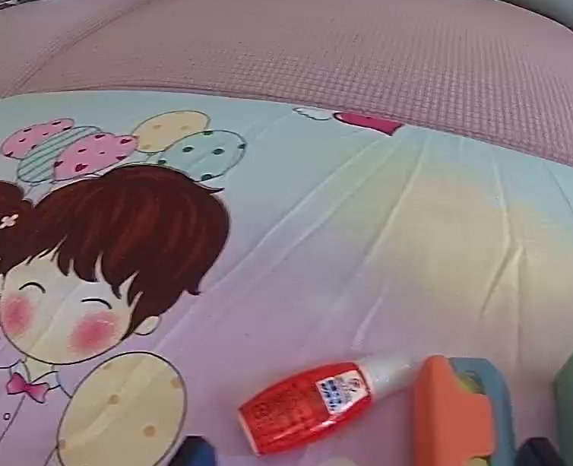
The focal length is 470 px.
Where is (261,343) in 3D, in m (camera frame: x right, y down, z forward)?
(-0.012, 0.049, 0.204)

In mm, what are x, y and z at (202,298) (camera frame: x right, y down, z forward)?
(-41, 31, 224)

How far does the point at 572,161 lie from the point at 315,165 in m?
0.225

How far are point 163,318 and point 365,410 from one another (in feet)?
0.341

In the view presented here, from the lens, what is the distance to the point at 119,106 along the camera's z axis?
0.376 metres

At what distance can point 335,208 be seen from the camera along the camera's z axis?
0.863 ft

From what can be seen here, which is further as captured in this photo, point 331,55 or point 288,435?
point 331,55

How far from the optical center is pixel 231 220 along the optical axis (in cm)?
25.9

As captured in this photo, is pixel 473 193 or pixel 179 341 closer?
pixel 179 341

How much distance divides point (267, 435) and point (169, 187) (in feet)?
0.564

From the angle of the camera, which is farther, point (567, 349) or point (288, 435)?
point (567, 349)

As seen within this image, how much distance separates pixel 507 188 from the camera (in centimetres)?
27.6

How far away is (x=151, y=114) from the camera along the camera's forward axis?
0.358 m

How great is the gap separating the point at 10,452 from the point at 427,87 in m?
0.407

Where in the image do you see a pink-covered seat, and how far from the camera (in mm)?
[334,49], 450 mm

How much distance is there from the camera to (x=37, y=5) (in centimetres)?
77.5

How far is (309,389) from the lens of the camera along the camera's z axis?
0.559 feet

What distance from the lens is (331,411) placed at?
16.7 cm
